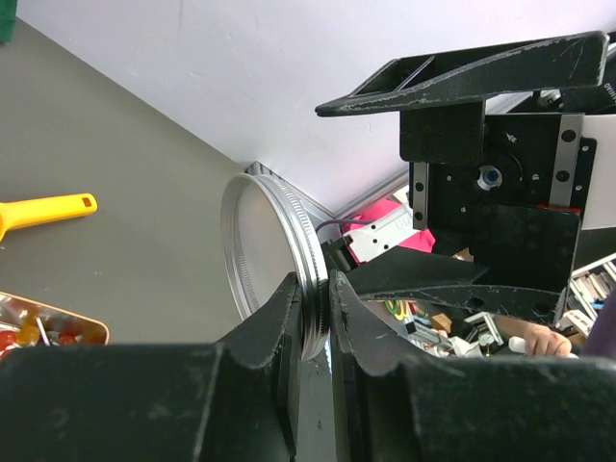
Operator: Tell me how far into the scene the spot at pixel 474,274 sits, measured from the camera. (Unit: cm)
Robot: The camera is 20.7 cm from the spot at pixel 474,274.
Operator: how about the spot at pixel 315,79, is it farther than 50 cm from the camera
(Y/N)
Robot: Y
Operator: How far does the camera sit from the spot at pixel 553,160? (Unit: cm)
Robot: Roughly 19.2 cm from the viewpoint.
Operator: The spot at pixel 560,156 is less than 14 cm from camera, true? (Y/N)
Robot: N
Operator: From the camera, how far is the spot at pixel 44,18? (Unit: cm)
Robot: I'd estimate 53.1 cm.
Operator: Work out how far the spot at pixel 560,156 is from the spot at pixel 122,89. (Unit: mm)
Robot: I get 614 mm.
